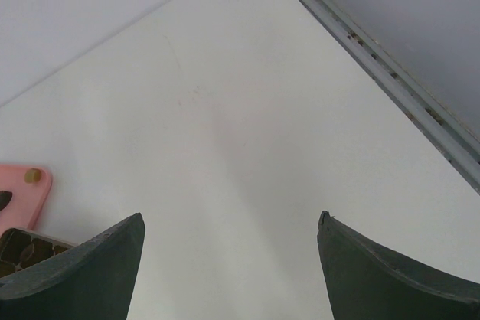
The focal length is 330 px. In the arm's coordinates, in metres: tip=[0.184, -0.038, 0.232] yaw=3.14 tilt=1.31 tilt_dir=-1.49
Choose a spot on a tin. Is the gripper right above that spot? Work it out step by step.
Tin: at (21, 248)
Where the gripper would land: (299, 281)
Gap right in the image ~ -0.363 m
Gap up in the image ~ 0.051 m
Image right, in the arm's axes = (cos(yaw), sin(yaw)) = (cos(3.14), sin(3.14)) = (-1.000, 0.002)
Image up, in the arm's axes = (-sin(yaw), cos(yaw)) = (-0.002, -1.000)
Move = gap right * image right + gap up * image up = -0.363 * (-1.000, 0.002) + 0.051 * (-0.002, -1.000) = (0.363, -0.052) m
New position = tip + move = (0.184, -0.038) + (0.363, -0.052) = (0.547, -0.090) m
Length of the move = sqrt(0.363**2 + (-0.052)**2) = 0.367 m
Lined up (within 0.02 m)? 0.367 >= 0.02, so no
